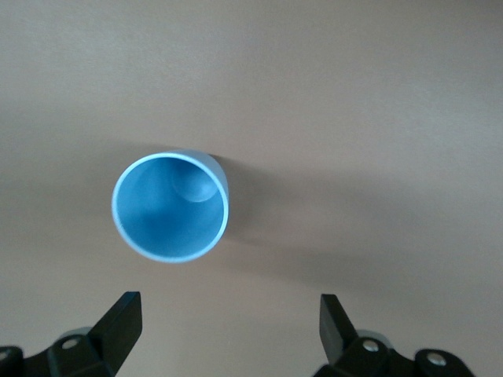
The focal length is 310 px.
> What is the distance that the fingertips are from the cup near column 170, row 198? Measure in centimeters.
15.0
